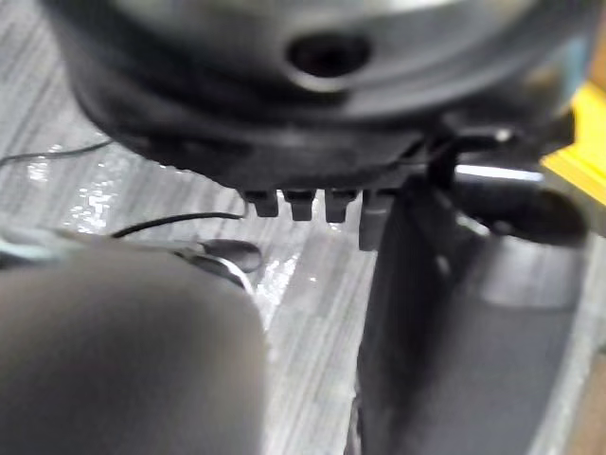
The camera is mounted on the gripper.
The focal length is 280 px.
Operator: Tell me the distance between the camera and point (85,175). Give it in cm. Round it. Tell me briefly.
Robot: About 54 centimetres.
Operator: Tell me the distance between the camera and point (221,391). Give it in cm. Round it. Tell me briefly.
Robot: About 12 centimetres.
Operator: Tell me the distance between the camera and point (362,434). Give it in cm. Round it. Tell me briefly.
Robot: About 7 centimetres.
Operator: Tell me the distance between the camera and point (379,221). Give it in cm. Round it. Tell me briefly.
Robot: About 11 centimetres.
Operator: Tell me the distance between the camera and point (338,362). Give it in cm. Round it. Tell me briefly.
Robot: About 66 centimetres.
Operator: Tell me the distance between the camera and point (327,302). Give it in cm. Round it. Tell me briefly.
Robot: About 64 centimetres.
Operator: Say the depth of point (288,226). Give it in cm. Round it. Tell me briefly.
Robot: Maybe 61 centimetres.
